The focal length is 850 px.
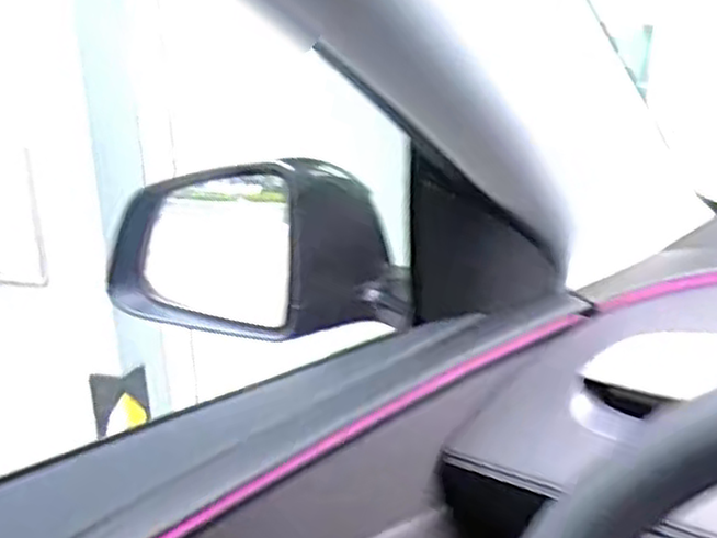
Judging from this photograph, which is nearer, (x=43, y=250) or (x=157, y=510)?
(x=157, y=510)

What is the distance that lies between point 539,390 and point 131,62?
1.18 m

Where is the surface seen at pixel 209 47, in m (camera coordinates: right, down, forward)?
(-0.281, -0.415, 1.623)

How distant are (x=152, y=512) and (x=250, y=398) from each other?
0.12 meters

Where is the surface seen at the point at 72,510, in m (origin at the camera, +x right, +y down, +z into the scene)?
(-0.137, 0.115, 0.395)

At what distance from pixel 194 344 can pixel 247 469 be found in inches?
49.03

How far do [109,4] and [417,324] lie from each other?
1.09m

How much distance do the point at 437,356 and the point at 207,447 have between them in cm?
18.0

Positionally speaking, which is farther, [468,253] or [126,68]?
[126,68]

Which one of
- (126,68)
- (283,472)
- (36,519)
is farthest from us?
(126,68)

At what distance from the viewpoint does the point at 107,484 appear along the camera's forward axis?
1.374 ft

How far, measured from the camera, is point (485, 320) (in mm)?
620

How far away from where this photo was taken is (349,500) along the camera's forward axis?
1.720 ft

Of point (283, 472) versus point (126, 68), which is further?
point (126, 68)

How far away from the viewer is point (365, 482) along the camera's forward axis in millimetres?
531

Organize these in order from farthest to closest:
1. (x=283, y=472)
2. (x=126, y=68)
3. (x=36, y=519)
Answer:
(x=126, y=68), (x=283, y=472), (x=36, y=519)

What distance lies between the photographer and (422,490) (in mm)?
571

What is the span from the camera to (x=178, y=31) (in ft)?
5.17

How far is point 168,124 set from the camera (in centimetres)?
157.1

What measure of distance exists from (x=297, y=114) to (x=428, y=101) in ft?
4.29

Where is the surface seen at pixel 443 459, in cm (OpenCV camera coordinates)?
(5.8, 12.9, 57.1)

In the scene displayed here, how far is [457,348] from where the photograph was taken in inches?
23.12

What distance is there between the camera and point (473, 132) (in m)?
0.51
